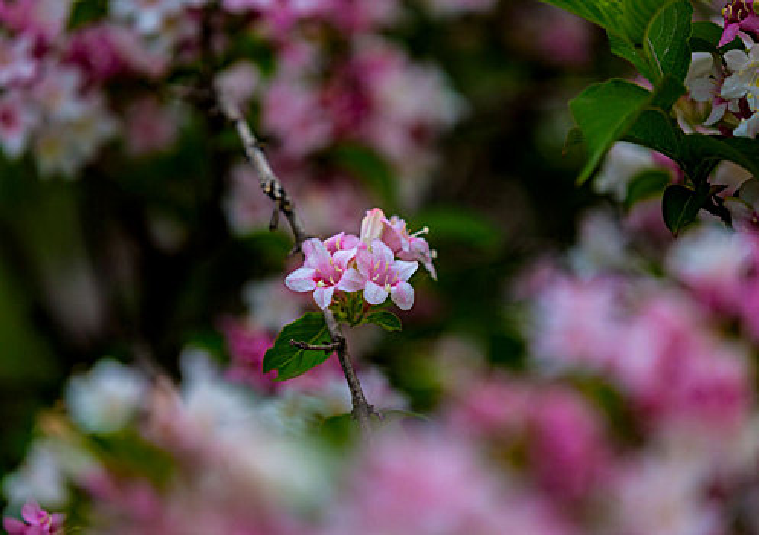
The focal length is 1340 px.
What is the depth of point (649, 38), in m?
0.608
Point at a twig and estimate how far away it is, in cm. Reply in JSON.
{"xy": [301, 237], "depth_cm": 64.7}
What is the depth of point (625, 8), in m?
0.605
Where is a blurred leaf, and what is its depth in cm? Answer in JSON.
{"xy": [616, 113], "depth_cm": 56.2}
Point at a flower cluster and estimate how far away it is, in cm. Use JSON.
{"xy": [364, 263], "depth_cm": 59.8}
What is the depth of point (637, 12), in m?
0.598
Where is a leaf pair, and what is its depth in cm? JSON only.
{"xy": [310, 337], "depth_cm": 61.4}
